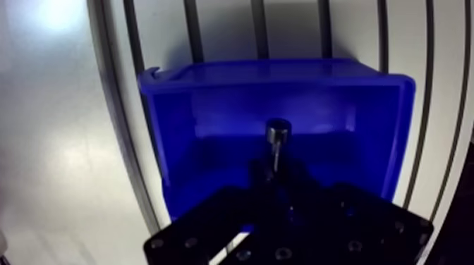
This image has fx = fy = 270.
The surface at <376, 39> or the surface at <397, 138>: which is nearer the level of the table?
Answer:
surface at <376, 39>
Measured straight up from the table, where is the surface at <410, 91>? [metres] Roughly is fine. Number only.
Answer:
0.07
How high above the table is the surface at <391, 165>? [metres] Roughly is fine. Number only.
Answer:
0.07
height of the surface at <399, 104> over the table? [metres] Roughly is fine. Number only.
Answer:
0.07
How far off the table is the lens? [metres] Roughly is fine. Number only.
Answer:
0.20
